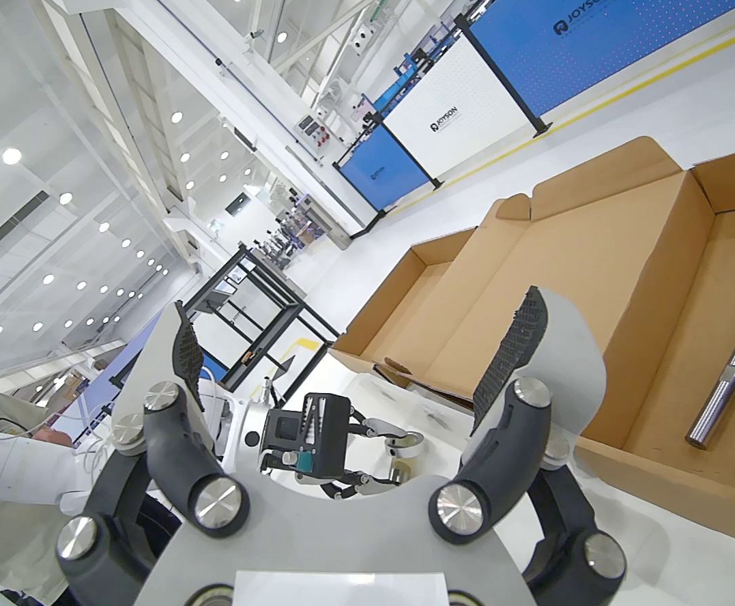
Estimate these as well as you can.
### What depth would a depth sensor at the camera report for pixel (563, 127)? Roughly is fine. Say it as you would aloud.
Two hundred fifty centimetres.

### Can you measure pixel (184, 33) to pixel (176, 231)? Roughly is fine. Say it as you would aloud.
Three hundred four centimetres.

### Which is nearer to the camera, would you say: pixel (190, 131) or pixel (184, 33)?
Pixel (184, 33).

### How much extra depth does pixel (176, 231) have over pixel (238, 446)? Roughly is fine. Say it as you would aloud.
Four hundred ninety-five centimetres.

### Under 1000 centimetres from the camera, pixel (175, 285)?
Yes.

### Give me the range from the camera to pixel (507, 136). Roughly is fine. Say it as you would aloud.
Three hundred twenty-eight centimetres.

